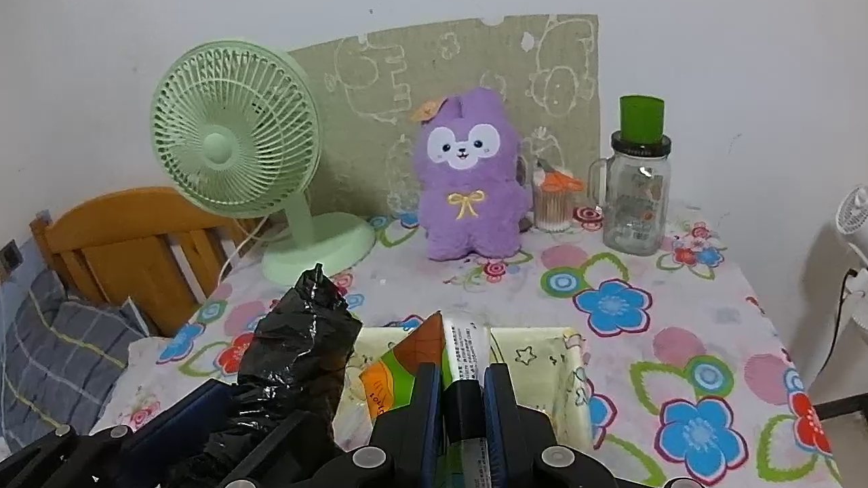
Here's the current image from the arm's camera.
- Guess how far the chair is from the lens. No need to be exact.
- Somewhere near 74 centimeters.
- Quick one: is the plush toy under 8 centimeters wide?
- nope
- Find the distance between the jar and the camera. No need to be exact.
- 45 centimeters.
- The table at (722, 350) vs the box, which is nearer the lens?
- It's the box.
- farther from camera: the fan or the plush toy?
- The more distant is the plush toy.
